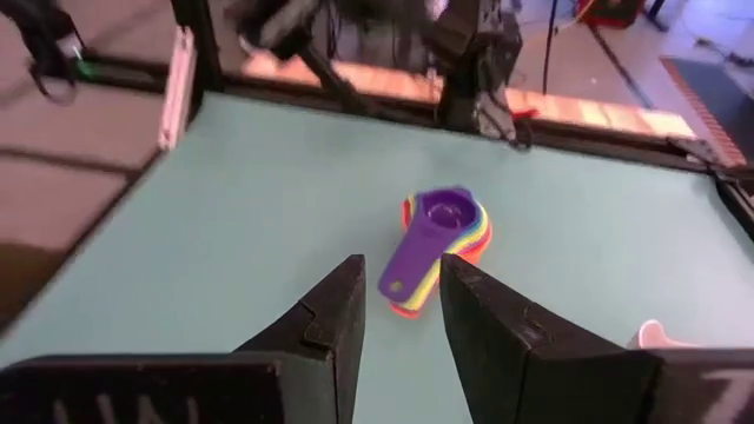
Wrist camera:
**How far does the purple cup sit from the gripper fingertips? Roughly is fine. Reply in plain English.**
23 centimetres in a straight line.

